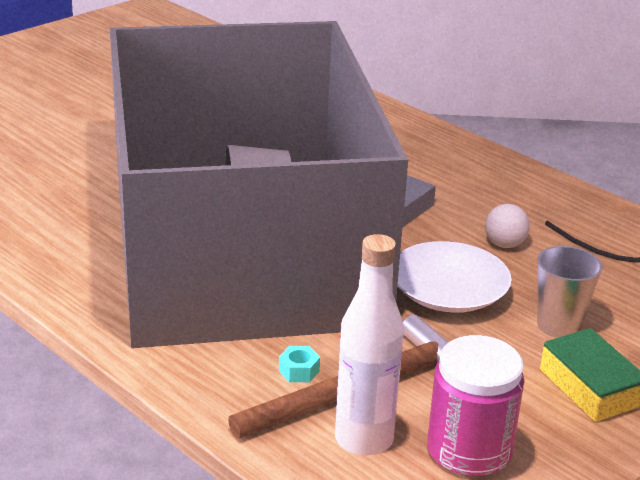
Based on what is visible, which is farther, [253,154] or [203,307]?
[253,154]

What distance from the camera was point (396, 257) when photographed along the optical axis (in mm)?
1321

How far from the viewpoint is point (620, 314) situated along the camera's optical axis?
1414mm

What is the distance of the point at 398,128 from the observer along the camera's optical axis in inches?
71.62

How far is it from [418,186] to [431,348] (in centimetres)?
35.3

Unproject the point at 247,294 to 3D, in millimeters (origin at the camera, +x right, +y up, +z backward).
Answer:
(-80, -60, -1311)

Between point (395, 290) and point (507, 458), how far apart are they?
257 millimetres

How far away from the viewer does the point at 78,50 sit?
2.029 meters

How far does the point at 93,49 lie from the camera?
203.5 centimetres

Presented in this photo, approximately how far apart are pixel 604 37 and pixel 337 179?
107.19 inches

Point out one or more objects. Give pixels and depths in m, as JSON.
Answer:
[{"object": "jar", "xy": [475, 405], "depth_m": 1.113}, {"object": "cup", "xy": [565, 294], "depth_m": 1.328}]

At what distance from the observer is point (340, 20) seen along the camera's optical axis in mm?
3754

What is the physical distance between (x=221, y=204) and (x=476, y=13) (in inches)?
104.12

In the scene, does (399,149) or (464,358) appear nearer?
(464,358)

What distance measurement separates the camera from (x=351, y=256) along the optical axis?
1309 mm

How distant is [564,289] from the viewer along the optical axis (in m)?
1.324

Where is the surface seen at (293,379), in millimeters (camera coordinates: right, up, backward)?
(-29, -150, -1278)

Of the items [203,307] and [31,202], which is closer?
[203,307]
